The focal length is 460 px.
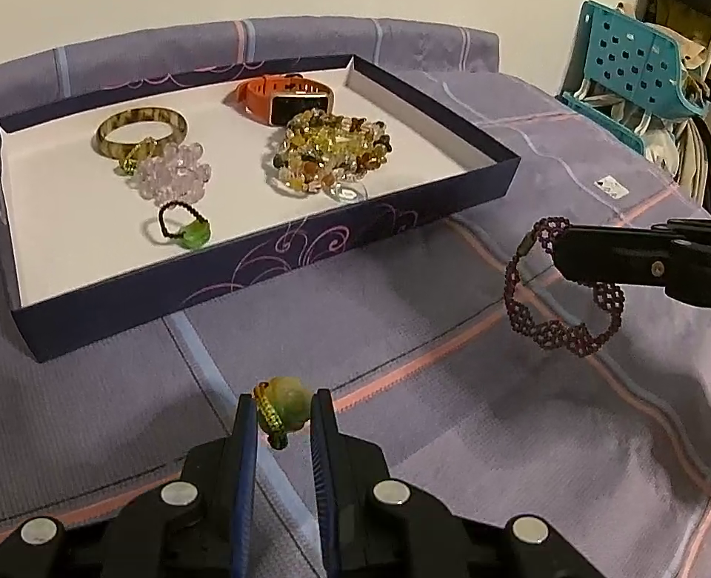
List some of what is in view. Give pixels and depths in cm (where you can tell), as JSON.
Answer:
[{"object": "navy tray", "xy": [249, 269], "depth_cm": 18.9}, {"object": "green ring", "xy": [184, 228]}, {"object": "yellow-green bead ornament", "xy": [283, 402], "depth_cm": 12.1}, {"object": "bangle", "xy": [140, 132]}, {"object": "orange watch", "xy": [283, 98], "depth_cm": 29.0}, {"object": "dark red beaded bracelet", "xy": [561, 313]}]

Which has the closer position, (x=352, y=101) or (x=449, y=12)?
(x=352, y=101)

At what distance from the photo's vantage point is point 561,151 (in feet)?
1.277

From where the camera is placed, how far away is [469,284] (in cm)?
23.0

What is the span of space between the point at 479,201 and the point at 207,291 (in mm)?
183

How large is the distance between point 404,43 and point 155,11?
0.295m

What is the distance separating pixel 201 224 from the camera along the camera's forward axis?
0.206m

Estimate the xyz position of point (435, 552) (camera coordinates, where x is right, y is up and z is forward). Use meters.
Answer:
(0.015, -0.042, 0.065)

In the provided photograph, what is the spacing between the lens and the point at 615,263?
0.145 meters

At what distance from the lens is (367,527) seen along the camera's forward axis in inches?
2.89

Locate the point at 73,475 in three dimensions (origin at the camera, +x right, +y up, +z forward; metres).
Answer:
(-0.092, -0.064, 0.121)

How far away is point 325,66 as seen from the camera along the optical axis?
358 millimetres

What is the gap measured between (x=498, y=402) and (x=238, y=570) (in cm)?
14.1

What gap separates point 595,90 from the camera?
0.806 m

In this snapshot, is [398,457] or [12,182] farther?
[12,182]

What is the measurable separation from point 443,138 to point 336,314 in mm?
195

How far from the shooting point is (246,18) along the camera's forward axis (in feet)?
1.231

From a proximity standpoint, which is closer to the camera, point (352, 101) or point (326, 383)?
point (326, 383)
